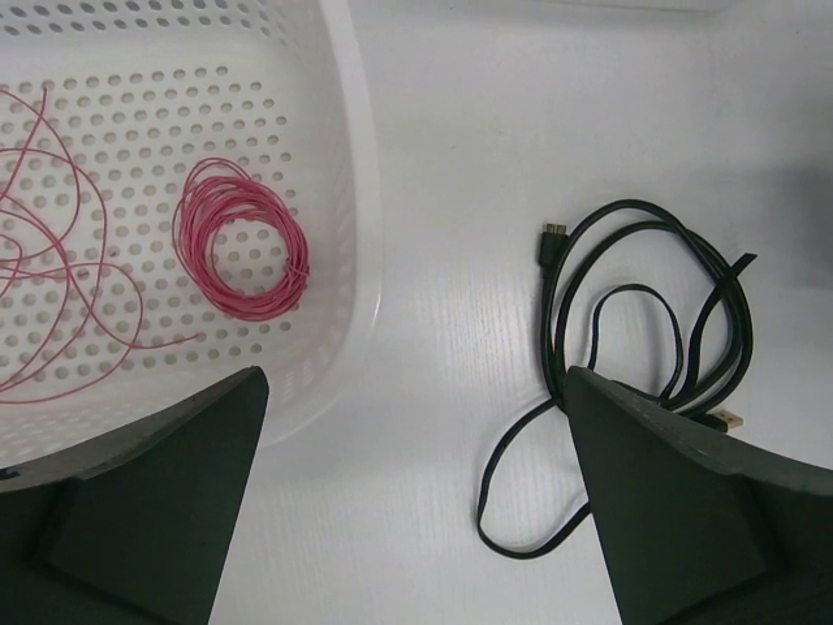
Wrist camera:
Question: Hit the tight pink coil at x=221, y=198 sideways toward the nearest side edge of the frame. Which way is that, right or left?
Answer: left

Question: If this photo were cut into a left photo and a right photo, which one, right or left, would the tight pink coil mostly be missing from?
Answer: right

